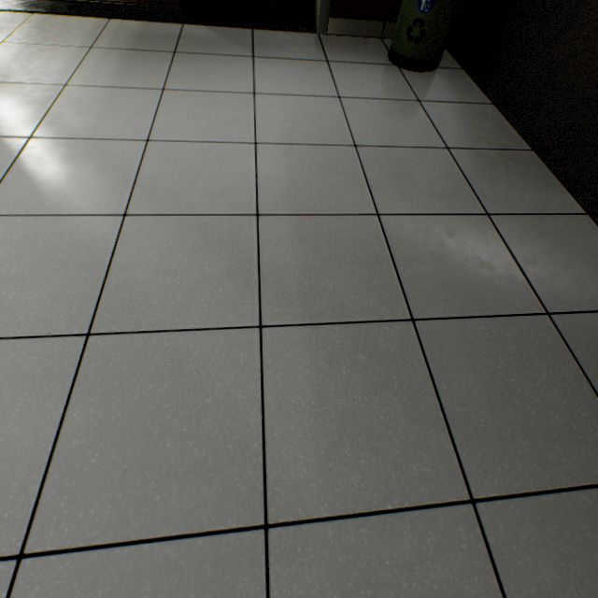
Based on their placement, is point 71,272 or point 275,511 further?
point 71,272

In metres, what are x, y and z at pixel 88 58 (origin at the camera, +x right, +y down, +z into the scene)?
(-1.26, -1.44, 1.79)

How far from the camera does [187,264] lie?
104cm

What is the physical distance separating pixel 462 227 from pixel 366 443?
0.97 m

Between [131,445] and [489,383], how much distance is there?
1000 millimetres

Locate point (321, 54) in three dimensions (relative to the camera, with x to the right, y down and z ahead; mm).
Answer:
(161, -1716, 2100)

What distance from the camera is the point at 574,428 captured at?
2.77ft

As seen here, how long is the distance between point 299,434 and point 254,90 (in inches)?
73.4

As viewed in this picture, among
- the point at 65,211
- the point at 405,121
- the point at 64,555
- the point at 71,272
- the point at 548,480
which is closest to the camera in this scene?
the point at 64,555

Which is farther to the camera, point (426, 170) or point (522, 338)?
point (426, 170)

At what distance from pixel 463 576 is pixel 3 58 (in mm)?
3039

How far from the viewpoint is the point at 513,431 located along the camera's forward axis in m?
0.83

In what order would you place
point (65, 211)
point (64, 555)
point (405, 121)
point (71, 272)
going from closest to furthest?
point (64, 555) → point (71, 272) → point (65, 211) → point (405, 121)

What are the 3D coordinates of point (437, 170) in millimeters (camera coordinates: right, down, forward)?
(678, -628, 1462)

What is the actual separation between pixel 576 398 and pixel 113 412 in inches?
51.7

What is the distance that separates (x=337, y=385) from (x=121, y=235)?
3.02 ft

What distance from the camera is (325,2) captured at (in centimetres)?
214

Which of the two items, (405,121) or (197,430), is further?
(405,121)

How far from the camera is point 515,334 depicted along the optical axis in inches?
39.1

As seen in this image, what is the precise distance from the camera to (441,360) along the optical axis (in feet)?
3.03

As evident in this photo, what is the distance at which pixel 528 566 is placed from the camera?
2.20 feet

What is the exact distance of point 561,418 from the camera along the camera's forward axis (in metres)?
0.86

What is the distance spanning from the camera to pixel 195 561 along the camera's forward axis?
631 mm
